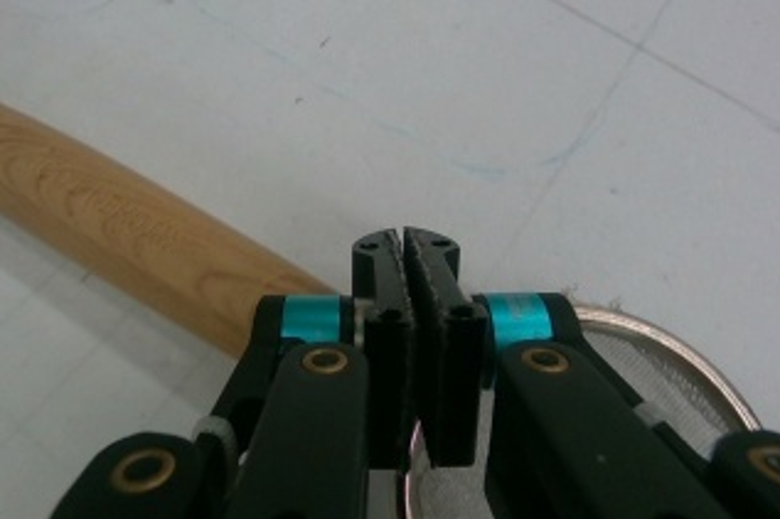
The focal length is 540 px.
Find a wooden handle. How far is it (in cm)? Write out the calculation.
Pixel: (116, 225)
Edge pixels: (66, 253), (117, 166)
Span in pixels = sqrt((117 - 66)^2 + (253 - 166)^2) = 101 px
True span: about 2.3 cm
Distance = focal length * true span / span in pixels = 540 * 2.3 / 101 = 12.3 cm
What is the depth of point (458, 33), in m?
0.159
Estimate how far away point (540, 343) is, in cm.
7.3
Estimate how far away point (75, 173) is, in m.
0.120
